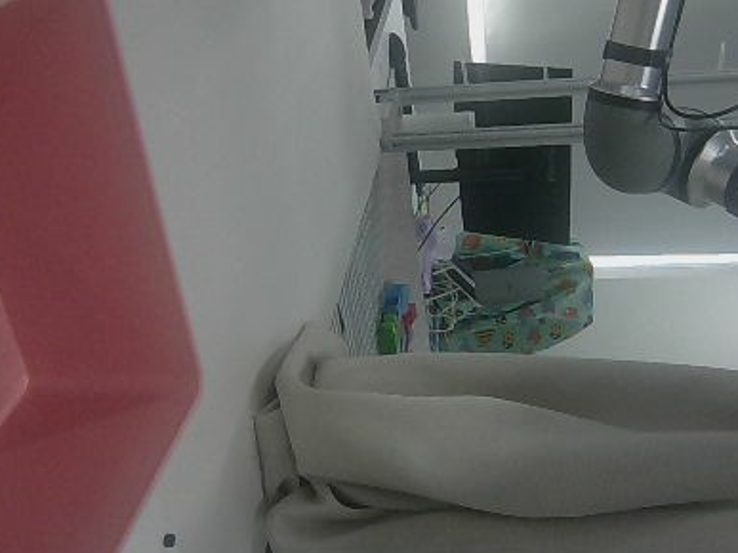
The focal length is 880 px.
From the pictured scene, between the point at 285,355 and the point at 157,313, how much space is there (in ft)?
1.788

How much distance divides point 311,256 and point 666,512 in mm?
529

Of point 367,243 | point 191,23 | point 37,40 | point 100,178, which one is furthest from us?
point 367,243

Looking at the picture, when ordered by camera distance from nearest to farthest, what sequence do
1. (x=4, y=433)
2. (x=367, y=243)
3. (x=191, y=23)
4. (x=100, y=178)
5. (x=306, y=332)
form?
(x=100, y=178) < (x=4, y=433) < (x=191, y=23) < (x=306, y=332) < (x=367, y=243)

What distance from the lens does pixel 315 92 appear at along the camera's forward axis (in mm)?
1193

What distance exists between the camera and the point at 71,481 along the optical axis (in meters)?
0.444

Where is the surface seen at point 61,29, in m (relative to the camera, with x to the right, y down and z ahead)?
(-0.139, -0.112, 0.402)

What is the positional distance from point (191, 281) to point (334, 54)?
0.654m

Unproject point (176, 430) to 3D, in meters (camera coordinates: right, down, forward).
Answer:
(-0.100, 0.080, 0.469)

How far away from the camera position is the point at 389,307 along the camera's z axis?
1658mm

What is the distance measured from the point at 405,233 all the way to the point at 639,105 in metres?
0.924

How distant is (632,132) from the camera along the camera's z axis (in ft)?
3.568

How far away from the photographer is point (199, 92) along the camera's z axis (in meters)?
0.779

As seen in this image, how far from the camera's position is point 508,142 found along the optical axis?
1.618m

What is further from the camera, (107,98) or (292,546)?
(292,546)

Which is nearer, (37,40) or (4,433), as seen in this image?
(37,40)

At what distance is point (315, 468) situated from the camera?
0.899 m

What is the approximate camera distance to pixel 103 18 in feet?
1.302

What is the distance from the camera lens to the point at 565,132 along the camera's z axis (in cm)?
159.9

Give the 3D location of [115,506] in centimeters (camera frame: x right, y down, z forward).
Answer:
(-11.9, 10.8, 42.6)

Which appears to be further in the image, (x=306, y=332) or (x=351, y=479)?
(x=306, y=332)

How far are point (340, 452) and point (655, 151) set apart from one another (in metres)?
0.561

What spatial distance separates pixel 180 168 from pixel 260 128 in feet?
0.740
